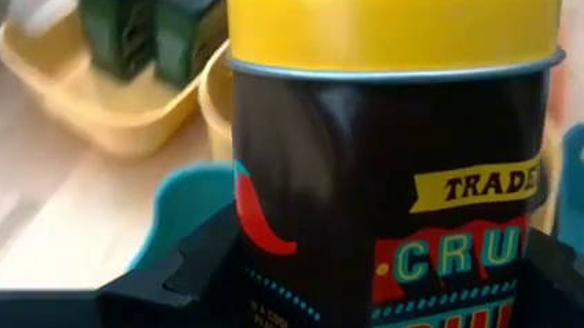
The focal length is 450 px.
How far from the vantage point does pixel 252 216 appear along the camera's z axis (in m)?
0.074

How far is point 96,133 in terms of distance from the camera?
0.253m

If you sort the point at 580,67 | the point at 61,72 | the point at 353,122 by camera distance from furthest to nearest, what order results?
the point at 580,67
the point at 61,72
the point at 353,122

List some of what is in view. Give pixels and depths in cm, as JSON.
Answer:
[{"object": "yellow-capped jar", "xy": [399, 159], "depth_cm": 6.0}]

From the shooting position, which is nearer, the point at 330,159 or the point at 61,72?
the point at 330,159

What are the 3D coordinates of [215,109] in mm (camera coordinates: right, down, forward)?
(-42, -30, 241)

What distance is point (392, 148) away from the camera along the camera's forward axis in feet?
0.194

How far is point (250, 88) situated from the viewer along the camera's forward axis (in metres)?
0.068

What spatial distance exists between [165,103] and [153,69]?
0.030m

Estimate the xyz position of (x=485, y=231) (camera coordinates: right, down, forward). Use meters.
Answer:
(0.028, 0.010, 0.065)

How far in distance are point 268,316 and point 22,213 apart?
0.752 ft

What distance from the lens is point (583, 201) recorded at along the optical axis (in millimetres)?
337

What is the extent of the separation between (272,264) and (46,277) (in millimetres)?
216

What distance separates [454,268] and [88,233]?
0.238 metres

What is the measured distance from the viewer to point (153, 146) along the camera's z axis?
0.275 m

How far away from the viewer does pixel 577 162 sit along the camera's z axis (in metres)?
0.311

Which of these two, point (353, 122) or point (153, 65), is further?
point (153, 65)

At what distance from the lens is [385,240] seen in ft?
0.207
